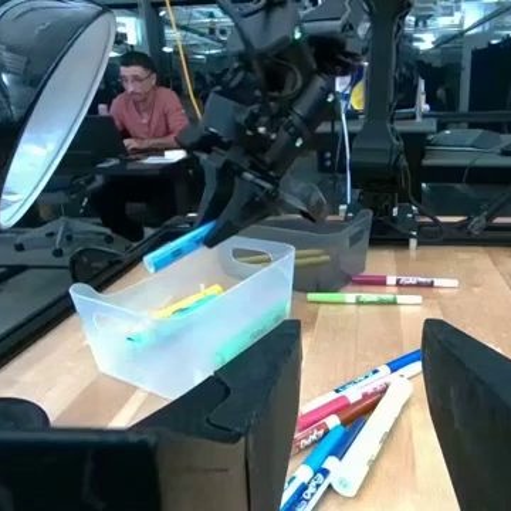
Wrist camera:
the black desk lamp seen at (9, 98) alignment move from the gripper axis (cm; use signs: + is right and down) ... (-14.5, -5.4)
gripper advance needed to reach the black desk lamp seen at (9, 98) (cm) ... 11.8
